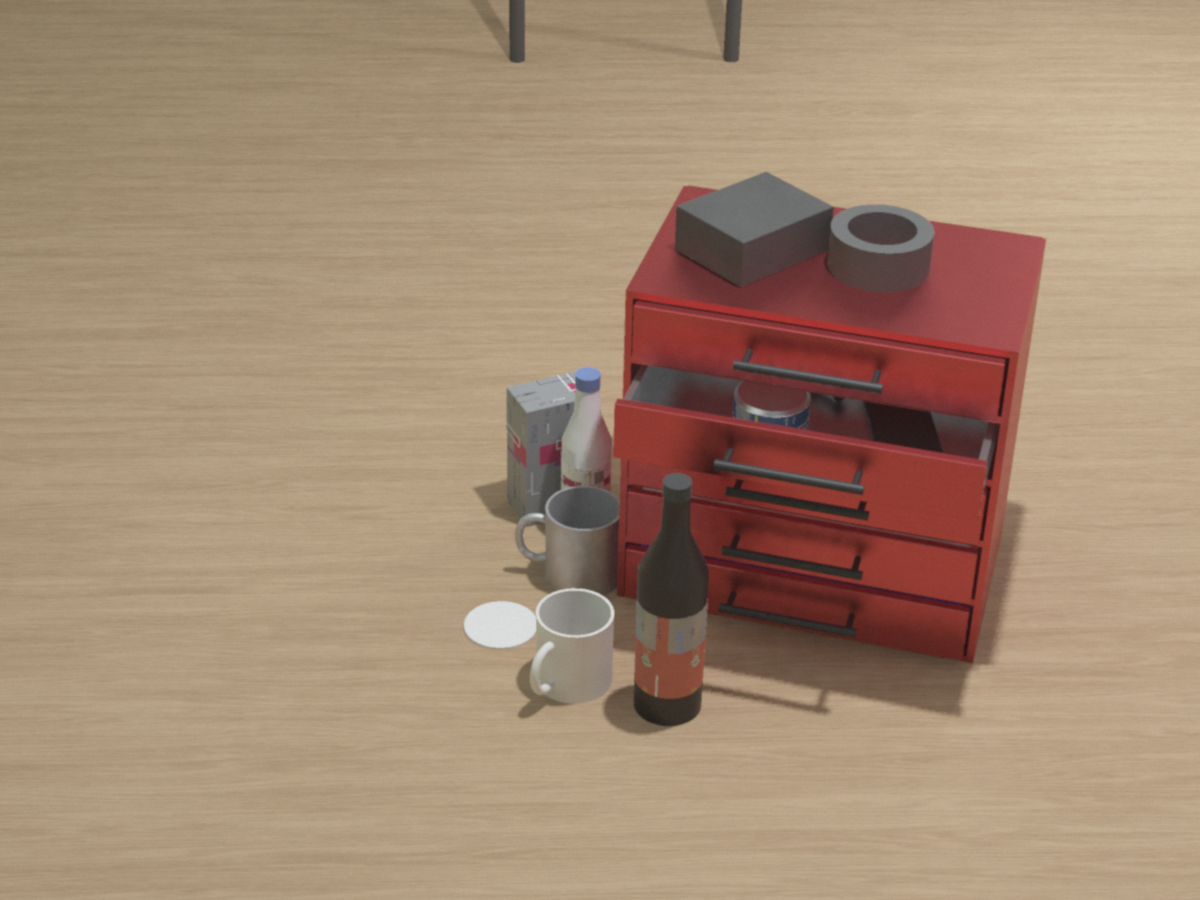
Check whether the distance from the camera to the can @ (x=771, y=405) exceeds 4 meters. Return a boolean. false
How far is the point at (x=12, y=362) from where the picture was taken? 2.97 meters
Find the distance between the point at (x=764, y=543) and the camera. 2.45 meters
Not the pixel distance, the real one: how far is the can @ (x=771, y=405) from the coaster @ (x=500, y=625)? 0.42 meters
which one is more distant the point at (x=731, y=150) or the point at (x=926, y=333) the point at (x=731, y=150)
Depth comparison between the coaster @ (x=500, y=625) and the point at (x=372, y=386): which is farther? the point at (x=372, y=386)
